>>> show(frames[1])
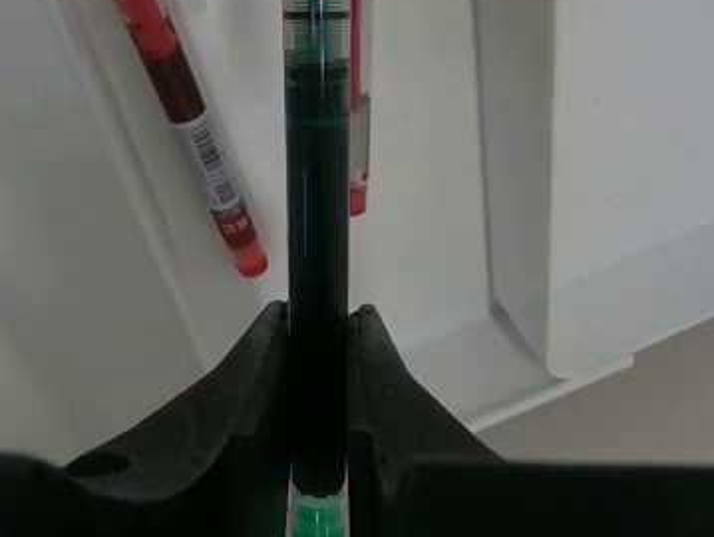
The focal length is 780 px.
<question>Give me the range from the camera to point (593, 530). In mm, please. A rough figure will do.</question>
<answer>33</answer>
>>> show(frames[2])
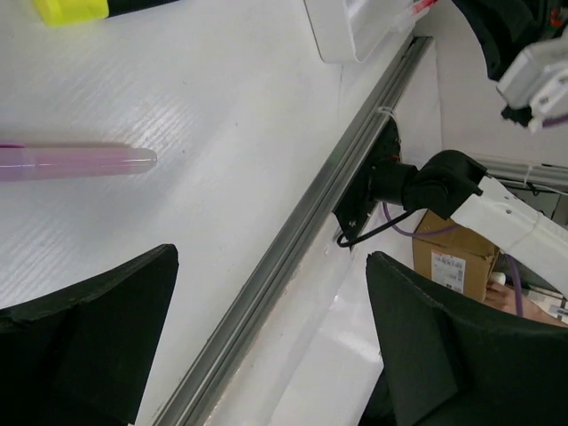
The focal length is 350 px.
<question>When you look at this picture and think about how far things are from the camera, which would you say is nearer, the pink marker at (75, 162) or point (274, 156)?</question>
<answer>pink marker at (75, 162)</answer>
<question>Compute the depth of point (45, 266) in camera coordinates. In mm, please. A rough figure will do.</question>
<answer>214</answer>
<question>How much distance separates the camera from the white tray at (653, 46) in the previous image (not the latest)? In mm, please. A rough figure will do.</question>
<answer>232</answer>
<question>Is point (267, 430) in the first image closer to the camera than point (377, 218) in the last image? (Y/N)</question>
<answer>Y.</answer>
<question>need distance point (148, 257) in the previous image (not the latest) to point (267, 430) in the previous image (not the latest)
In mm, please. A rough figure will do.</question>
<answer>128</answer>
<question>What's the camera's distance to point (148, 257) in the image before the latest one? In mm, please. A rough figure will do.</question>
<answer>220</answer>
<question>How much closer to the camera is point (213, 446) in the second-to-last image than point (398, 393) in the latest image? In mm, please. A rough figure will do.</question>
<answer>25</answer>
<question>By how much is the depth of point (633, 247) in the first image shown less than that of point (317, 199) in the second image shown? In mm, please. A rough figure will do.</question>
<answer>155</answer>
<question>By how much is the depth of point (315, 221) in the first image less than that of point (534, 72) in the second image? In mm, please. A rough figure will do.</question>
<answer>128</answer>
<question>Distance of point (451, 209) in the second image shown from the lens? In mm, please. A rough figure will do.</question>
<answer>451</answer>
